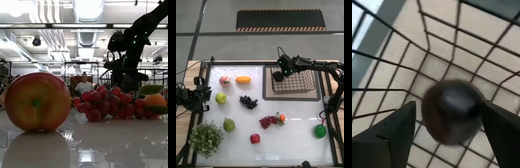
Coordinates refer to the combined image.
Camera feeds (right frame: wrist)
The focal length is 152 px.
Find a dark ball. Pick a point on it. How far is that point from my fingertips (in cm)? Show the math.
Where the fingertips would meet: pixel (452, 109), depth: about 10.9 cm
Dark ball: pixel (453, 116), depth: about 11.2 cm
Ahead = object depth - fingertip depth = 11.2 - 10.9 = 0.3 cm
Right of the fingertips: about 0.1 cm
Down from the fingertips: about 0.6 cm
Straight-line distance = sqrt(ahead^2 + right^2 + down^2) = sqrt(0.3^2 + 0.1^2 + 0.6^2) = 0.7 cm
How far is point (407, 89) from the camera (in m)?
0.176
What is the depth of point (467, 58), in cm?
16.5
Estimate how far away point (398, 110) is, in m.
0.086
